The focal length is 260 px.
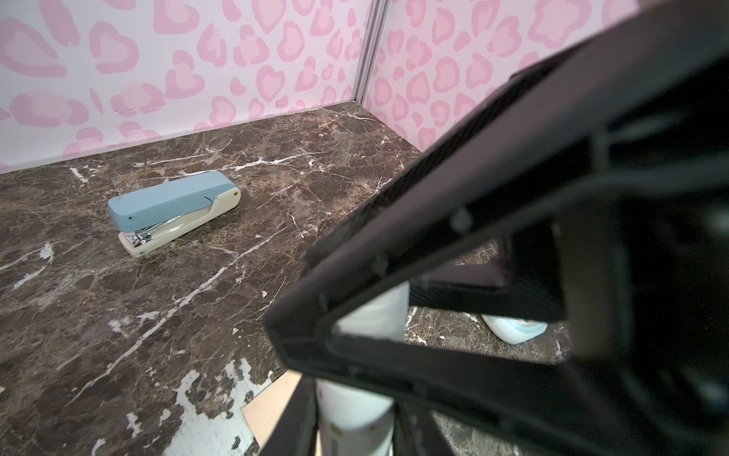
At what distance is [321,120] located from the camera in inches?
25.08

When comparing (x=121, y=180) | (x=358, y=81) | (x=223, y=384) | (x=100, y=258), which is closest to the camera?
(x=223, y=384)

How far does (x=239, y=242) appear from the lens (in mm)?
371

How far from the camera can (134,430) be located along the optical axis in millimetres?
227

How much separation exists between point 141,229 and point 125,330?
0.113 m

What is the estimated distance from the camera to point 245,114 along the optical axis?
580 millimetres

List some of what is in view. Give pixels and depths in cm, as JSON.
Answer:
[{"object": "white tube", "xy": [355, 413], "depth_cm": 6.5}]

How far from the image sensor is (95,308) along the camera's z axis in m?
0.277

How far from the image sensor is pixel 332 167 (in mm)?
531

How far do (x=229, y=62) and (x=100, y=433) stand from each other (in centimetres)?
54.1

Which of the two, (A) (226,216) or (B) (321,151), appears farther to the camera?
(B) (321,151)

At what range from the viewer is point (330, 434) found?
6.4 centimetres

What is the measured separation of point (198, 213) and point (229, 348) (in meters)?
0.180

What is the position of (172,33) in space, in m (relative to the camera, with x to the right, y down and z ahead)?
(-0.294, -0.294, 0.413)

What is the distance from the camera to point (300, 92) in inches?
25.64

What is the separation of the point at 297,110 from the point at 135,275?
483 millimetres

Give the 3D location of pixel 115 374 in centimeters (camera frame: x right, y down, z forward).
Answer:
(-23.2, 13.4, 24.7)

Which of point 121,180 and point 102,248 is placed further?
point 121,180
